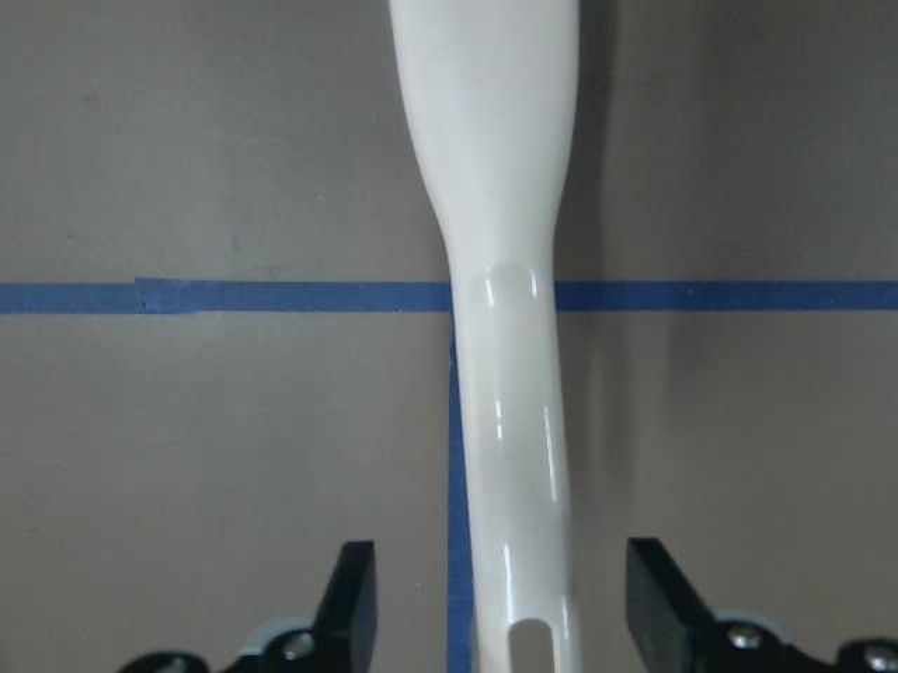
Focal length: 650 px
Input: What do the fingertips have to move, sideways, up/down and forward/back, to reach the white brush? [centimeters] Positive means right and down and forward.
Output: [-0.5, -11.5, -2.0]
